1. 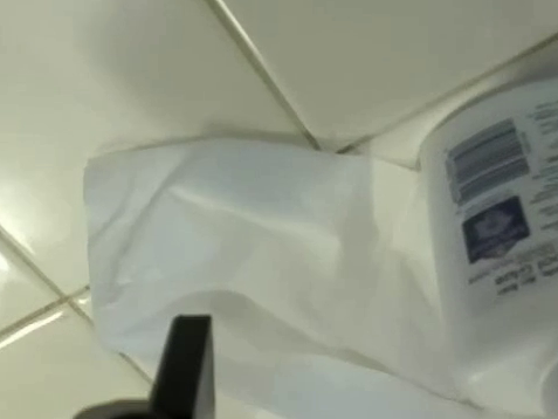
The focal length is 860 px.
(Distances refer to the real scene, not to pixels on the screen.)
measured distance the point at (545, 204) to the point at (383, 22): 3 inches
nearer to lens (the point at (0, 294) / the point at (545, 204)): the point at (545, 204)
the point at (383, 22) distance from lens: 10 inches
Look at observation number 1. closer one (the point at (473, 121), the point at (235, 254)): the point at (473, 121)
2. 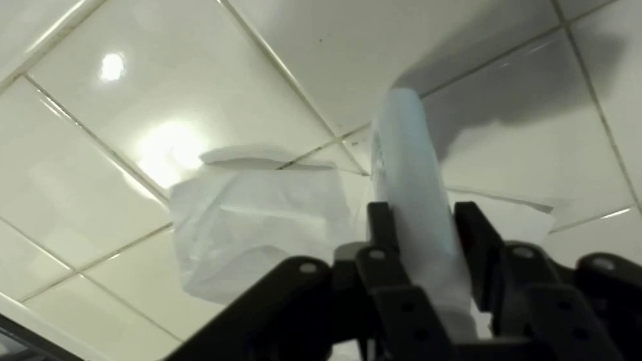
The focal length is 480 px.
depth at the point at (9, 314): 16 inches
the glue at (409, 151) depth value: 7 inches
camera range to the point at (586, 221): 10 inches
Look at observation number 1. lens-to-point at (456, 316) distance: 8 inches
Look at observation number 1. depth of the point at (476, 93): 10 inches
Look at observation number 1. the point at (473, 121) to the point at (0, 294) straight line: 7 inches
